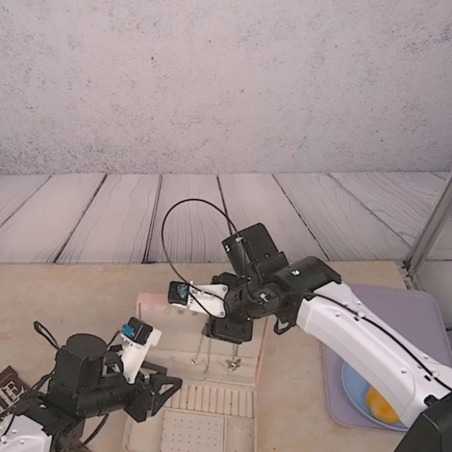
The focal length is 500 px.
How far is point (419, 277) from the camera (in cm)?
126.7
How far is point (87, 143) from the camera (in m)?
1.029
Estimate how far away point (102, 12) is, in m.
0.842
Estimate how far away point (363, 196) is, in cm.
112.5
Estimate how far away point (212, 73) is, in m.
0.919
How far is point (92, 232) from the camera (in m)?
1.199
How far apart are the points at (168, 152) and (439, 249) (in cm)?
69.0
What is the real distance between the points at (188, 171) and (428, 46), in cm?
48.4
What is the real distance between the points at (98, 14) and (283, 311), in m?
0.604
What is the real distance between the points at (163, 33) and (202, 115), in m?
0.173
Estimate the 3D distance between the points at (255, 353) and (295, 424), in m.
0.182
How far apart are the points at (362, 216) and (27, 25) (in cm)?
82.0
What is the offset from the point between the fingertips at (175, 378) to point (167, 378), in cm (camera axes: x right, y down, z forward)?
-1.5, -0.7, -5.4
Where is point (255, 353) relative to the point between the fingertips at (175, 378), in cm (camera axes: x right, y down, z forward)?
15.0, -3.2, 7.9
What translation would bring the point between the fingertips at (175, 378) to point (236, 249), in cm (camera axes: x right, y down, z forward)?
7.9, -19.7, -13.1
